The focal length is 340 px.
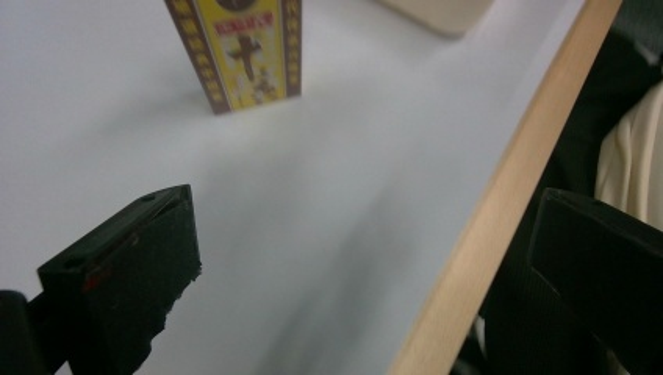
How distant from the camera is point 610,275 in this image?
6.8 centimetres

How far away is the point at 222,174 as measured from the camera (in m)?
0.209

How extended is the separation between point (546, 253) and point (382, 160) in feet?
0.466

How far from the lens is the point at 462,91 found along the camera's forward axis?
0.246 m

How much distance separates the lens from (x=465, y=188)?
21.9cm

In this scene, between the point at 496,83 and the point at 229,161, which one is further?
the point at 496,83

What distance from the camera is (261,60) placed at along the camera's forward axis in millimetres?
189

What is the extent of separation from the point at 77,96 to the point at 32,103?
27 mm

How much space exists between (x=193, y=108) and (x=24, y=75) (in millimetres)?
113

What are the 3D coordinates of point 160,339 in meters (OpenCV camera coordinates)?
(-0.089, 0.079, 0.175)

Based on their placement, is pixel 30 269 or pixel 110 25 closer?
pixel 30 269

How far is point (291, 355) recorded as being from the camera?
0.582ft

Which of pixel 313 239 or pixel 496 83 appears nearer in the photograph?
pixel 313 239

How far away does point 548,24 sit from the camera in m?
0.278

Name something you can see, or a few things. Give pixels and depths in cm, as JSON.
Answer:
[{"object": "small box", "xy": [238, 52], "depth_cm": 17.8}]

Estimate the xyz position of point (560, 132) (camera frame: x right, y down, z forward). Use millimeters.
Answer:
(175, -43, 258)

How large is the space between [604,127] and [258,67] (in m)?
0.299

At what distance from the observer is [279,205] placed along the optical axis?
0.205 m
